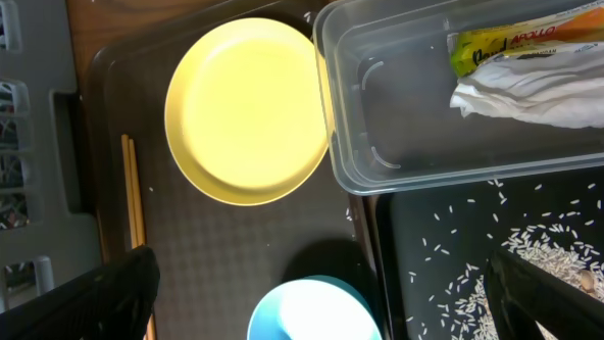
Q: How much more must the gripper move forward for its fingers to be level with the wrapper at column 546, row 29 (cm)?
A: 20.5 cm
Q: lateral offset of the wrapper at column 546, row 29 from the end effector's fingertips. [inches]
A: right 7.0 in
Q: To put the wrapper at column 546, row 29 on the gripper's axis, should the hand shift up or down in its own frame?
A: up
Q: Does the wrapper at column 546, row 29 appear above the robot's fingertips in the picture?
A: yes
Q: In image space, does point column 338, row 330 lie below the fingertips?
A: yes
